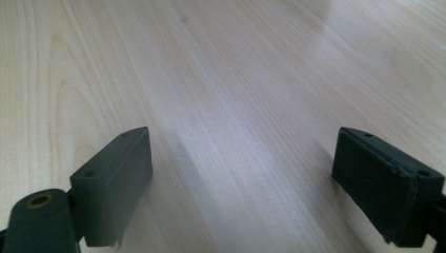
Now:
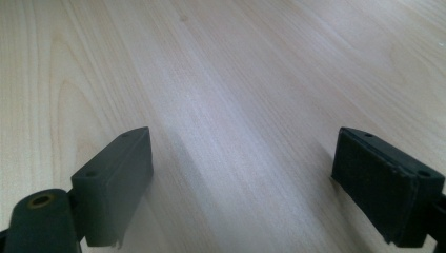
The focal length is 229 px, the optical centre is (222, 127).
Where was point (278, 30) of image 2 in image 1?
[278, 31]
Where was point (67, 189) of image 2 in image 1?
[66, 189]
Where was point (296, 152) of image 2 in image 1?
[295, 155]
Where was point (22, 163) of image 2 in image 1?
[20, 165]
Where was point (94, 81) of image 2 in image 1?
[93, 82]
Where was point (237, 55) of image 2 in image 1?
[237, 56]
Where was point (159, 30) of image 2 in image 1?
[159, 30]
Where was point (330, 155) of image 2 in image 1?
[330, 157]
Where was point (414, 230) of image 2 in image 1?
on the gripper
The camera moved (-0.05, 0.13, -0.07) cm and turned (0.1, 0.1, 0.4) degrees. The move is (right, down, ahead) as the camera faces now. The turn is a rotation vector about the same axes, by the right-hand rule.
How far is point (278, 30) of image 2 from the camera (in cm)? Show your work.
Same point in image 1: (278, 31)
Lens distortion: small
Corrected for the turn = (278, 31) rotated by (-0.1, -0.1, -0.4) degrees = (277, 31)
Shift in x = 277 - 278 = -1 px, too small to triangulate
Depth ~ 14.6 cm
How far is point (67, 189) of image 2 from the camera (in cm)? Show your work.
Same point in image 1: (66, 189)
Lens distortion: small
Corrected for the turn = (66, 189) rotated by (-0.1, -0.1, -0.4) degrees = (66, 191)
Shift in y = 191 - 189 = 2 px, too small to triangulate
Depth ~ 9.8 cm
